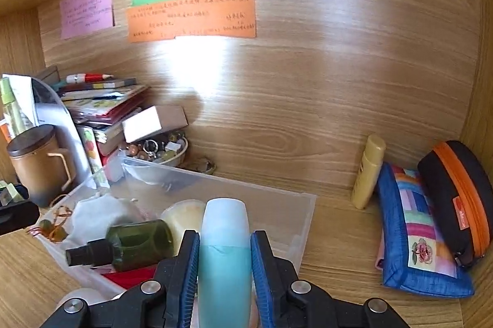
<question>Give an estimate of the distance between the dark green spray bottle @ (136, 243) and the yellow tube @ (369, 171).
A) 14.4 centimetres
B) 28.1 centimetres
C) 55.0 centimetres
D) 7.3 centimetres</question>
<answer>B)</answer>
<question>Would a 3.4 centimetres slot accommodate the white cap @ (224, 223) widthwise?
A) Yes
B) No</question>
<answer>A)</answer>
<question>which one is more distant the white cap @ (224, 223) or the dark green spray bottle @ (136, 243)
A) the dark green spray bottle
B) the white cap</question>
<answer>A)</answer>
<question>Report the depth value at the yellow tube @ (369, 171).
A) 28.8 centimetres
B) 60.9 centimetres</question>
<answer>A)</answer>
